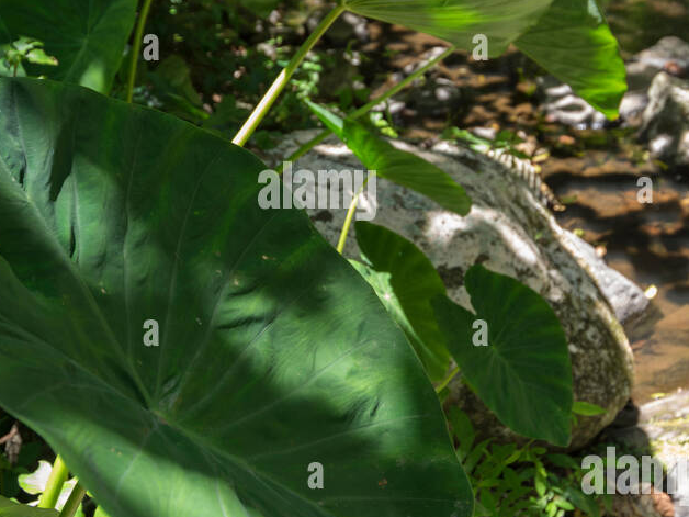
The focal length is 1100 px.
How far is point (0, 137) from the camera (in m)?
0.787
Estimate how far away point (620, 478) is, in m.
1.598
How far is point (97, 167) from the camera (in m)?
0.809
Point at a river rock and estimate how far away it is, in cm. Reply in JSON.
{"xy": [500, 249], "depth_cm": 161.8}
